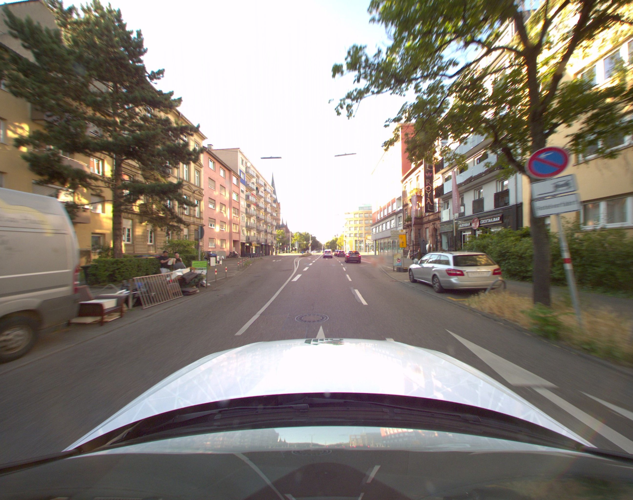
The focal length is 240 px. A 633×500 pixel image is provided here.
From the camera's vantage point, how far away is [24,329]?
12.6 ft

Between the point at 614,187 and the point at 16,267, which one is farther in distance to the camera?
the point at 614,187

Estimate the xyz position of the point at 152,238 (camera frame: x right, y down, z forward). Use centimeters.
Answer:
(-1637, -100, 2309)

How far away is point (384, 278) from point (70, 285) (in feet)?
41.2

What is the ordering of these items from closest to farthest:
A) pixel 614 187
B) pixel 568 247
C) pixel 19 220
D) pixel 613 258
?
pixel 19 220
pixel 613 258
pixel 568 247
pixel 614 187

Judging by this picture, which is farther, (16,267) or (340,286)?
(340,286)

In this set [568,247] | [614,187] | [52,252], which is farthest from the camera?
[614,187]

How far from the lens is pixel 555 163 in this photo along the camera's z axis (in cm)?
439

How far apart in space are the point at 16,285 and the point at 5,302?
0.90 feet

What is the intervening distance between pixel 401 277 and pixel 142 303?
1187cm

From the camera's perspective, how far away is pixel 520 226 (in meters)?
16.1

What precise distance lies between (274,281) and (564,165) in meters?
11.2

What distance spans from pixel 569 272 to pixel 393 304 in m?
7.27

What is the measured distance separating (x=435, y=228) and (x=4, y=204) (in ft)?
103

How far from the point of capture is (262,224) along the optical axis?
197 feet

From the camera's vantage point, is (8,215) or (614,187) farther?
(614,187)

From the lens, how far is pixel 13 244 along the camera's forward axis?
12.1 feet

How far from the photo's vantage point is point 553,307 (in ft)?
17.1

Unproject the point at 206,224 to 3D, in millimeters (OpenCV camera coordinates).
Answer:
(-16017, -3299, 33096)

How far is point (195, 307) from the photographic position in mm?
7062

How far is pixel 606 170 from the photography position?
9560mm

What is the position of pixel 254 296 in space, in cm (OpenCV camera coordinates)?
(-234, 166, 835)

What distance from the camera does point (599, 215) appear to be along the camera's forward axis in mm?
9950
